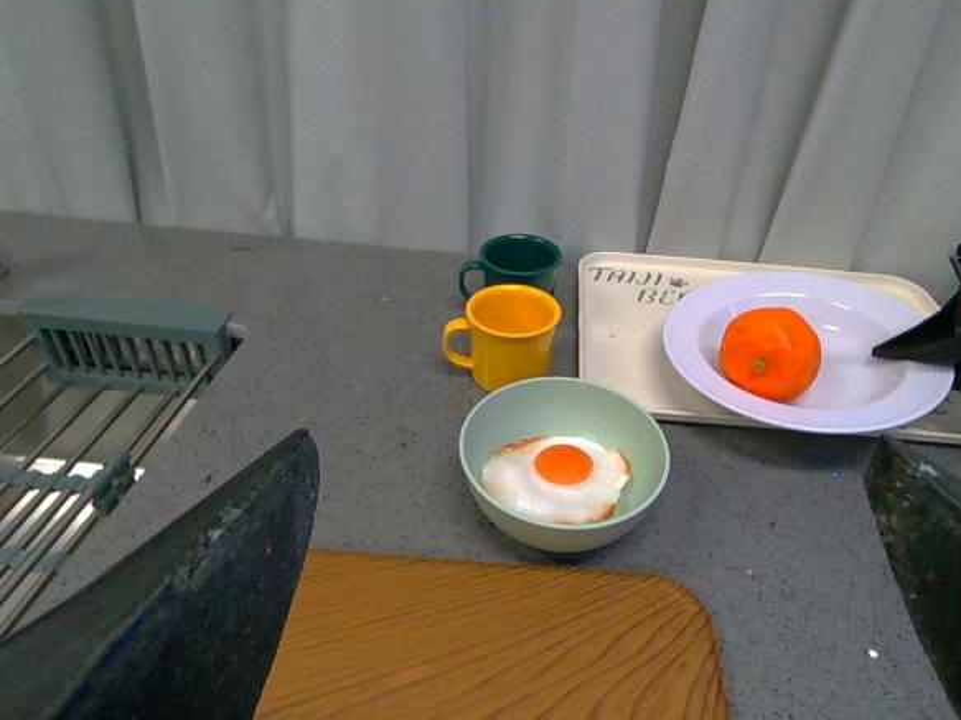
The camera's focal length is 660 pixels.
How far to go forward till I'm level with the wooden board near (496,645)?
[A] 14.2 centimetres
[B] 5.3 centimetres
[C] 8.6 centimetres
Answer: A
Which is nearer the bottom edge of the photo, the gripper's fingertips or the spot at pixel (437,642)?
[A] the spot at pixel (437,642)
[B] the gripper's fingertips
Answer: A
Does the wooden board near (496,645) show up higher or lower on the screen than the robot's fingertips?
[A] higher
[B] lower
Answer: B
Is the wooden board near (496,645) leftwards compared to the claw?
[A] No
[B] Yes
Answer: B
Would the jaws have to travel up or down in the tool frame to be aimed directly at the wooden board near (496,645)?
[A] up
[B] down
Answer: B
